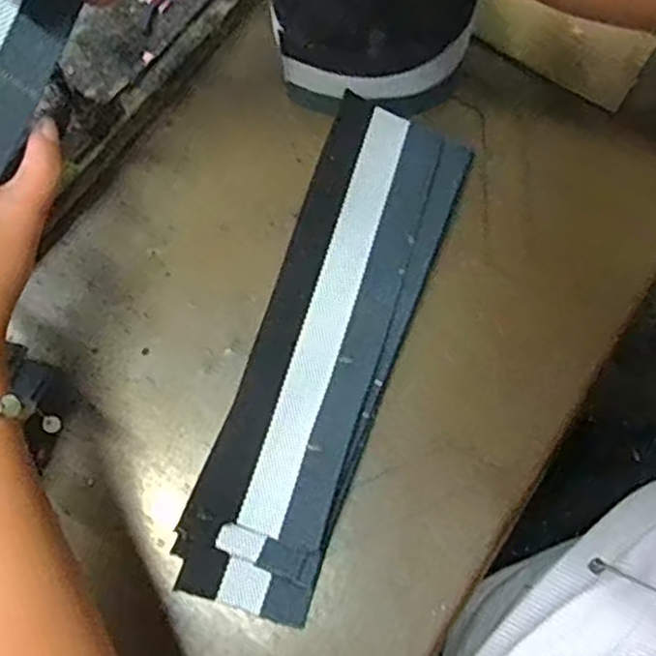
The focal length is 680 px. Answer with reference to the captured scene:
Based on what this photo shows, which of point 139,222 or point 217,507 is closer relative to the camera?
point 217,507

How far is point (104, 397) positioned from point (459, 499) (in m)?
0.222

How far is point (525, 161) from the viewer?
457mm

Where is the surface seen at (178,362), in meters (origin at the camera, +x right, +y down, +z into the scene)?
(-0.093, 0.021, 0.421)

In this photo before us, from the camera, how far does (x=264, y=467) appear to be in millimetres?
389

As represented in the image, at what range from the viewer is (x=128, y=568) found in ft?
1.275

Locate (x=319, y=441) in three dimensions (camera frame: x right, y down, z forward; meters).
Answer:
(-0.005, 0.065, 0.389)

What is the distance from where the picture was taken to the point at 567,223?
0.450 metres

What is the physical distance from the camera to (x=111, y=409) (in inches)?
16.25

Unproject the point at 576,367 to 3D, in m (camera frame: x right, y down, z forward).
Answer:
(0.155, 0.024, 0.423)

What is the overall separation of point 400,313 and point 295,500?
0.423 ft

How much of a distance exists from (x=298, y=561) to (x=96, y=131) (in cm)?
29.6

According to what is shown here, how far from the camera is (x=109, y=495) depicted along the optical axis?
0.399 meters

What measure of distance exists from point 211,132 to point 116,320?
14.8cm

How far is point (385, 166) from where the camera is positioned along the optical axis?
0.442 m

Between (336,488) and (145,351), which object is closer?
(336,488)

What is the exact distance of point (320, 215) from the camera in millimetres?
435

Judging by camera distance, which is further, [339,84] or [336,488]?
[339,84]

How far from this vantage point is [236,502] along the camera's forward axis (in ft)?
1.259

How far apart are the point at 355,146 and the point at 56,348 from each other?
229 millimetres

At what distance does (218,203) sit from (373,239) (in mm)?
109
